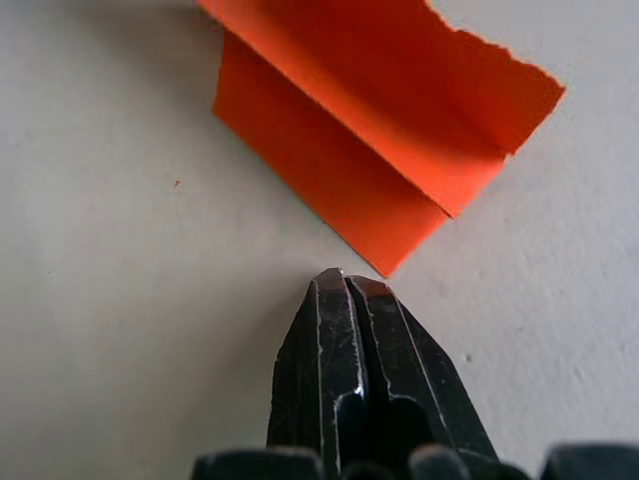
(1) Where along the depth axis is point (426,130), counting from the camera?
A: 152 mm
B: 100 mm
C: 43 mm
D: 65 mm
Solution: B
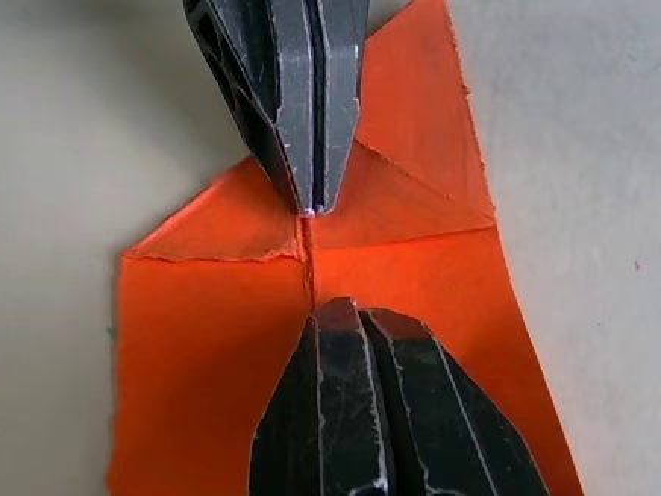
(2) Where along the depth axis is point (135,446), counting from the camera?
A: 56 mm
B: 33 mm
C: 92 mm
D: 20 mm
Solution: C
